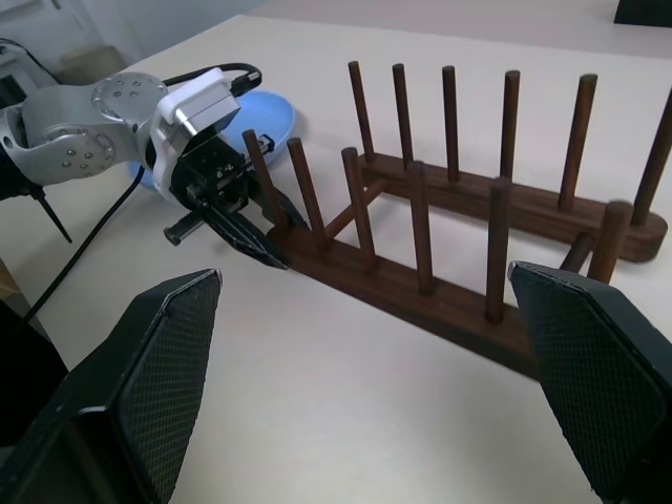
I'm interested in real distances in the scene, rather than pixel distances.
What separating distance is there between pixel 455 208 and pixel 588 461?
0.27m

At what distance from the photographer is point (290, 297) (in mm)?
305

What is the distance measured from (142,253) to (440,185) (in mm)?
270

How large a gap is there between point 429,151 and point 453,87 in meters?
0.10

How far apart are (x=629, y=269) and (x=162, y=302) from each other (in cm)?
28.8

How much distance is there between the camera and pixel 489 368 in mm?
238

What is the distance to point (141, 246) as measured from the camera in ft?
1.27

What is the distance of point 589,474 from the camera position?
0.07m

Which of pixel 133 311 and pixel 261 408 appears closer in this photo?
pixel 133 311

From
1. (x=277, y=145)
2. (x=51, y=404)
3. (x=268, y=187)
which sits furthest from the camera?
(x=277, y=145)

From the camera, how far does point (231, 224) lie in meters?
0.29

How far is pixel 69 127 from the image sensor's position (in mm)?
285

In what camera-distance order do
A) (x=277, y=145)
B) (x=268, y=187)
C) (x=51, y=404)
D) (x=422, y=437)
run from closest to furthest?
(x=51, y=404)
(x=422, y=437)
(x=268, y=187)
(x=277, y=145)

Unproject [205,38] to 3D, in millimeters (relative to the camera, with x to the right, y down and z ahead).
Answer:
(-242, -410, 798)

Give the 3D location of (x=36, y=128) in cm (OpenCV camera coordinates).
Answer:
(-20.6, -8.5, 28.8)

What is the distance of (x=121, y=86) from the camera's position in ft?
1.01

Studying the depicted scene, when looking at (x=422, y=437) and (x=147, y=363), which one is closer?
(x=147, y=363)

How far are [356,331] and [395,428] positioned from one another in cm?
6.8

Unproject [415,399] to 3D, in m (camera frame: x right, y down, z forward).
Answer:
(0.049, 0.085, 0.236)

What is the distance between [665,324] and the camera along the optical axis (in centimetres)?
23.2

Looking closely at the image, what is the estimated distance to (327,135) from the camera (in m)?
0.45

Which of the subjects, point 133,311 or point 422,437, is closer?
point 133,311

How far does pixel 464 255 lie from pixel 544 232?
5.5 centimetres
